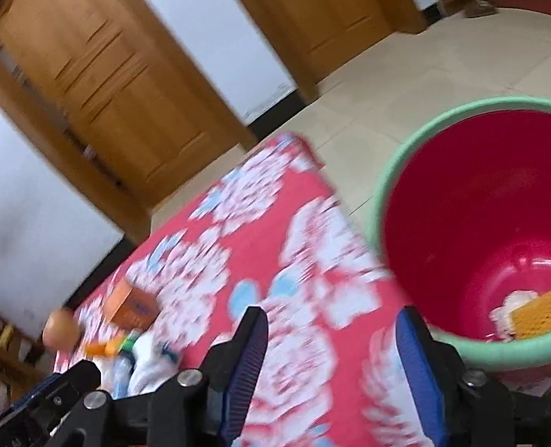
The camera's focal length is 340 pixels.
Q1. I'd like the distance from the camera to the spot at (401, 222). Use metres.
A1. 0.303 m.

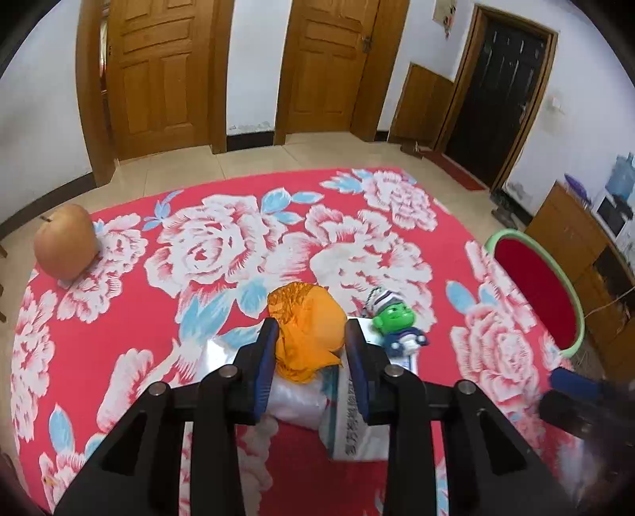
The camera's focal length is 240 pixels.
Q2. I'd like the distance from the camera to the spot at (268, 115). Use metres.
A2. 1.454 m.

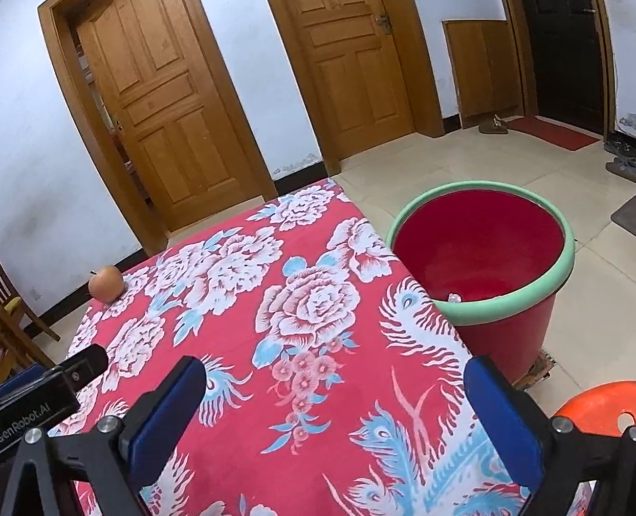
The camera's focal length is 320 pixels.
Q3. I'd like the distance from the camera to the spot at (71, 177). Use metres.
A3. 1.485 m.

